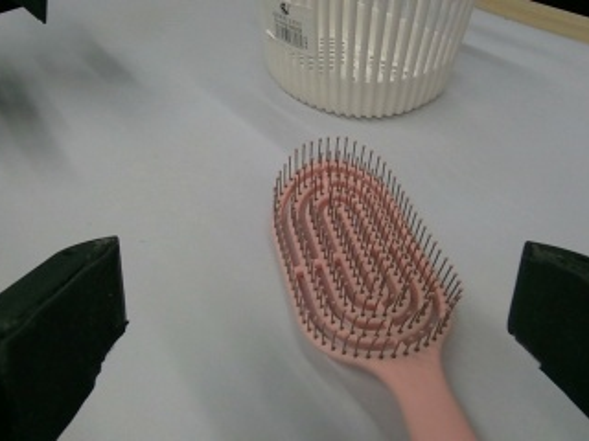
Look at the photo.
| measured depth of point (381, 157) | 26.2 cm |
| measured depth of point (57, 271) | 6.9 cm |
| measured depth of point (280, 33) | 26.8 cm |
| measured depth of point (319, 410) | 16.6 cm |
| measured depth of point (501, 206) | 23.1 cm |
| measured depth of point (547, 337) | 8.3 cm |
